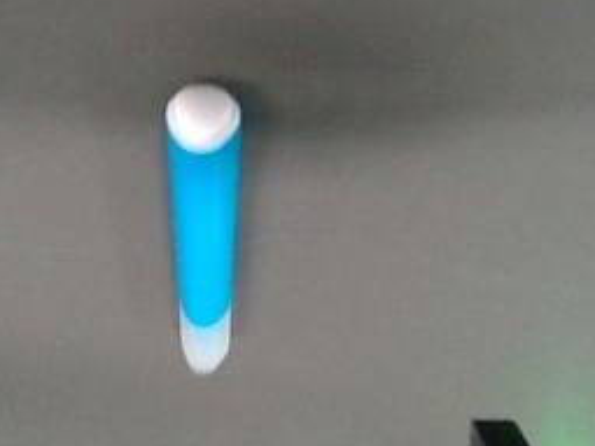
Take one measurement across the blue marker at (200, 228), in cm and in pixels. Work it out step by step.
Real span ~ 1.5 cm
Edge pixels: (173, 230), (236, 226)
Span in the image = sqrt((236 - 173)**2 + (230 - 226)**2) = 63 px
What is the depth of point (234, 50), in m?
0.18
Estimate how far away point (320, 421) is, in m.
0.36
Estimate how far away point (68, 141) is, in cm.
21.5
